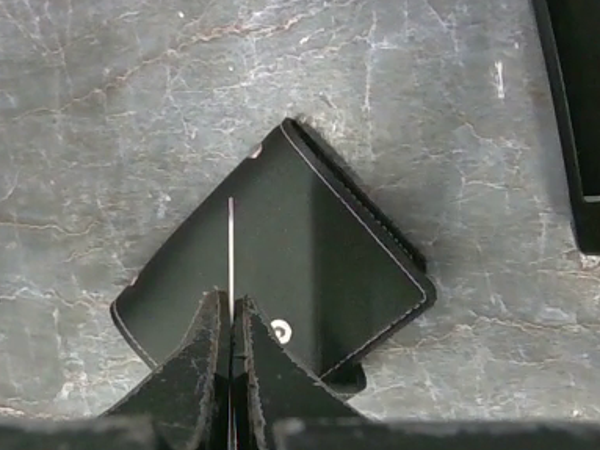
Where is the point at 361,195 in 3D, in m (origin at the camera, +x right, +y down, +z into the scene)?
(0.021, -0.010, 0.220)

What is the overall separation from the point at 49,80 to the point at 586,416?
0.240m

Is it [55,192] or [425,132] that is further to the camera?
[55,192]

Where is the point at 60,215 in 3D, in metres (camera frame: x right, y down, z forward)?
(-0.105, -0.004, 0.261)

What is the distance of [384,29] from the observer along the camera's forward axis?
210mm

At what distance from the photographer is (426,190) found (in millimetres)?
213

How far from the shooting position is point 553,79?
6.63 inches

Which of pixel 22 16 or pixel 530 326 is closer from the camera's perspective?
pixel 530 326

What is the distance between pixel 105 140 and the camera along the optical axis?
0.249 metres

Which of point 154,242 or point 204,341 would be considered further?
point 154,242

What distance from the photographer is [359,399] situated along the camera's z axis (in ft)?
0.754

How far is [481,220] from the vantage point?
0.686 feet

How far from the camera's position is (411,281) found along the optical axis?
0.677ft

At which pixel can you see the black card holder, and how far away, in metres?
(596, 94), 0.160 metres

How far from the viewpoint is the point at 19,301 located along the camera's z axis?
27.5cm

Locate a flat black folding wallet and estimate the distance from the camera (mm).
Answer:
(282,259), 218 mm

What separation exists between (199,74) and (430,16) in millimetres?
85

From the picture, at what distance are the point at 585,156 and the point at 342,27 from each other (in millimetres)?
91

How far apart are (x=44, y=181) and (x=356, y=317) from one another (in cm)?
14.9
